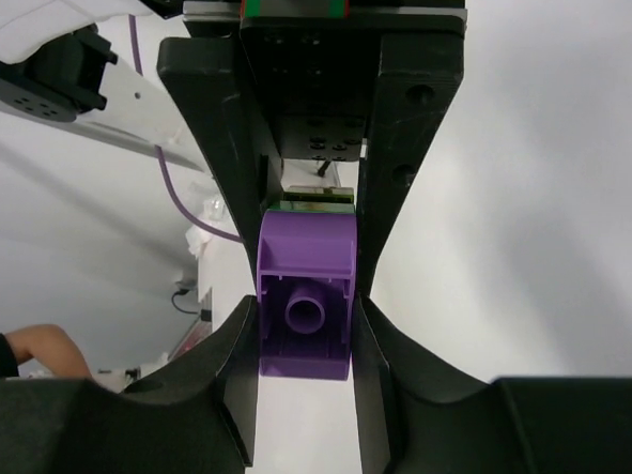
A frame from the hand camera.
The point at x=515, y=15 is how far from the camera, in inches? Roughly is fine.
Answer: About 16 inches from the camera.
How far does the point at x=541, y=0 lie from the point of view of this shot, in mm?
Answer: 386 millimetres.
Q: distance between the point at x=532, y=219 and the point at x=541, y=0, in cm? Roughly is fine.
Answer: That's roughly 21 centimetres.
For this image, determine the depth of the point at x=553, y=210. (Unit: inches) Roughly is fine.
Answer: 13 inches or so.
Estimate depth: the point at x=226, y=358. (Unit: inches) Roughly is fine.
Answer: Roughly 3 inches from the viewpoint.
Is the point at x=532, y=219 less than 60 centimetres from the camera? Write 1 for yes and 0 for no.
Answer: 1
